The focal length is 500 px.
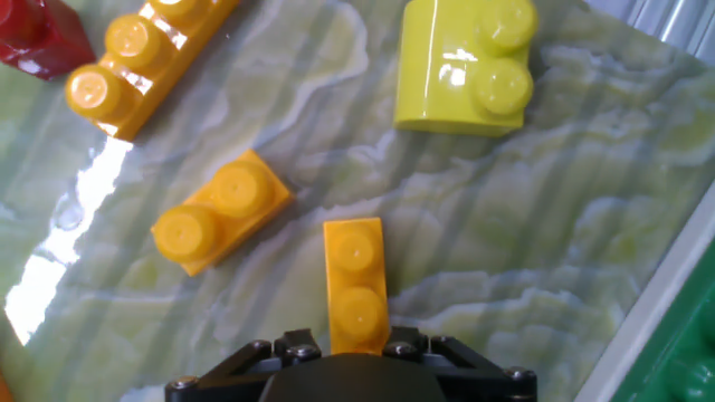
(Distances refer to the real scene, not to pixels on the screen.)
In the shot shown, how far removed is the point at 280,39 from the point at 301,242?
116mm

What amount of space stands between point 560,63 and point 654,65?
0.181 feet

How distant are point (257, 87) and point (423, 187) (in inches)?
4.35

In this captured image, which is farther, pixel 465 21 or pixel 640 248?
pixel 640 248

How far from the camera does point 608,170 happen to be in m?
0.292

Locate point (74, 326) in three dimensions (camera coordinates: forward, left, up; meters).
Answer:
(0.280, 0.158, -0.072)

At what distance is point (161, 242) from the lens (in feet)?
0.745

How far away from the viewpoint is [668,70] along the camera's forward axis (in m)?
0.295

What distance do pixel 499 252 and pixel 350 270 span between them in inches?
3.66

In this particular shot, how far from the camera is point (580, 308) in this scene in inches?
11.40

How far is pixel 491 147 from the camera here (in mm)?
291

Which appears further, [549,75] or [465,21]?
[549,75]

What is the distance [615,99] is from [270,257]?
0.714 feet

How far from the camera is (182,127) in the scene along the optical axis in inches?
11.24

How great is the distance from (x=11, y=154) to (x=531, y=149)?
0.959ft

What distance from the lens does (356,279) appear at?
261mm

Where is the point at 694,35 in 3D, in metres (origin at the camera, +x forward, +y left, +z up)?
(0.298, -0.197, 0.095)

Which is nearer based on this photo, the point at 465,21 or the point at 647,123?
the point at 465,21

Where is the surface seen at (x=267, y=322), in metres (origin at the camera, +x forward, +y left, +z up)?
(0.284, 0.052, -0.071)

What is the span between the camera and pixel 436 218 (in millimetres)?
289

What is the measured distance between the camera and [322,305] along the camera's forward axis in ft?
0.934
